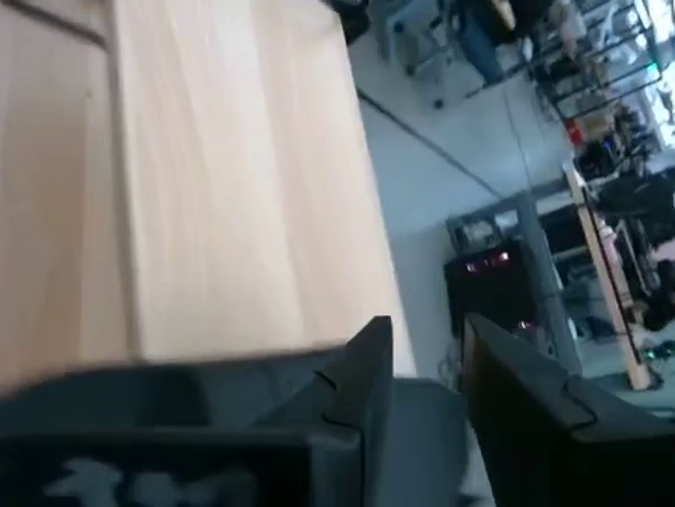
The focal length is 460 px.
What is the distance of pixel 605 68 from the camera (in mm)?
3710

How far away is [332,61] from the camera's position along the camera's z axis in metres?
0.351

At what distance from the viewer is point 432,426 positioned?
25.6cm

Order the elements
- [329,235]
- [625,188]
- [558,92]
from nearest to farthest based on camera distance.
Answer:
[329,235], [625,188], [558,92]

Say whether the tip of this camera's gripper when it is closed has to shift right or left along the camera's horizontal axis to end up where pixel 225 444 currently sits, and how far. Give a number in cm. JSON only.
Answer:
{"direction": "left", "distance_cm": 3.0}

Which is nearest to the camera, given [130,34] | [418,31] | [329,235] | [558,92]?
[130,34]

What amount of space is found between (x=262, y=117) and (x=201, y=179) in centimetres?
6.6

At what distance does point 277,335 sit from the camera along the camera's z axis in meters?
0.230

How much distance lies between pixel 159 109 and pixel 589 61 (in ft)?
14.911

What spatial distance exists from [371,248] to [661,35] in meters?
4.451

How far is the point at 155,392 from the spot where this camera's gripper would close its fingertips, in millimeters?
88

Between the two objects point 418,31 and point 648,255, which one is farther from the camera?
point 418,31

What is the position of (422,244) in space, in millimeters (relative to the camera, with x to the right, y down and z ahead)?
(542, -57, 2852)

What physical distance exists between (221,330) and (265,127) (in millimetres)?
122

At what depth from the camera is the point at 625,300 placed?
248.7cm

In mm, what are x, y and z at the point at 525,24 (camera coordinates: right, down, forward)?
(1459, -1779, 3397)

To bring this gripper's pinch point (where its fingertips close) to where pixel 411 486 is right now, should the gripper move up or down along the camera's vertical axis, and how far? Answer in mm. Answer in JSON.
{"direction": "down", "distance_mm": 103}

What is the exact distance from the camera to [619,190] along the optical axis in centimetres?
297.3

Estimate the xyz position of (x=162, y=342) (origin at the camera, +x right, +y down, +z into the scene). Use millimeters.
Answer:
(-68, 35, 185)

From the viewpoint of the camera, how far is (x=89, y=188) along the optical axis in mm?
342

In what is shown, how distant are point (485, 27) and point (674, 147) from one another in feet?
5.598

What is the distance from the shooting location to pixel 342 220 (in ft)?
0.972

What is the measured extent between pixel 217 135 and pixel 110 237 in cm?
15.4

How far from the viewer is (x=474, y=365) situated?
0.292ft

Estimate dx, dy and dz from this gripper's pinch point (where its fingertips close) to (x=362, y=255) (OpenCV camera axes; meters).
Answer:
(-0.004, -0.017, 0.194)

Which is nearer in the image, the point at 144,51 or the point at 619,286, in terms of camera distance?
the point at 144,51
